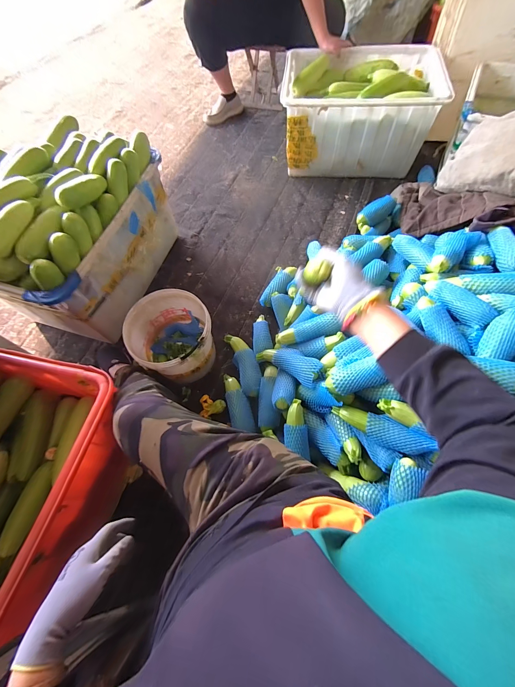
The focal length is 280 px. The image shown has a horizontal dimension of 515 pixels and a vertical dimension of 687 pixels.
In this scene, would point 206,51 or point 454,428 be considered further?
point 206,51

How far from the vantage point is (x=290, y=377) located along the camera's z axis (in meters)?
0.88

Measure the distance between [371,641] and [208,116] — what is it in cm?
220.8

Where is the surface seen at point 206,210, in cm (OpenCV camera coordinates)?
(-25.3, -66.1, 138.0)

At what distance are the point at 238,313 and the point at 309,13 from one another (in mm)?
1445

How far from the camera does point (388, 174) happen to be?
1409mm

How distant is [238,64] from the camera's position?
203.0 centimetres

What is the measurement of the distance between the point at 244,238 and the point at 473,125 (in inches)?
38.58

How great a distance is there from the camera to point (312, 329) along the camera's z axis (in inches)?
34.94

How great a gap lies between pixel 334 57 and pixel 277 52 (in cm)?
54.0

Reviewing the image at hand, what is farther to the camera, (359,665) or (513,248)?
(513,248)

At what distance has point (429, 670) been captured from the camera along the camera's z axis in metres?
0.13

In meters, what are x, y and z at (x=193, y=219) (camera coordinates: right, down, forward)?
(-0.315, -0.608, 1.359)

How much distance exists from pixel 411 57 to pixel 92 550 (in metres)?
2.11

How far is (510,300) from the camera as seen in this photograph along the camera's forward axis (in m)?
0.69

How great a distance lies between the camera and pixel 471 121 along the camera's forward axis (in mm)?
1063

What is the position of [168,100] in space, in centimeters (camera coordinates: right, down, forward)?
(-59.6, -162.3, 185.6)

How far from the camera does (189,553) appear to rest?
0.43 meters

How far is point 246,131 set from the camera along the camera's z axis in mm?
1644

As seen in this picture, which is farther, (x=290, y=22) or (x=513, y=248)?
(x=290, y=22)

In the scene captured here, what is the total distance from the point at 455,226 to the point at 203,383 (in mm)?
1040

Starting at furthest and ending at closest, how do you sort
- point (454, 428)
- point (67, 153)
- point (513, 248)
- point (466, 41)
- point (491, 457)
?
1. point (466, 41)
2. point (67, 153)
3. point (513, 248)
4. point (454, 428)
5. point (491, 457)

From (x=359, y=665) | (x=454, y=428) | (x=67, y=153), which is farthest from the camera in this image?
(x=67, y=153)
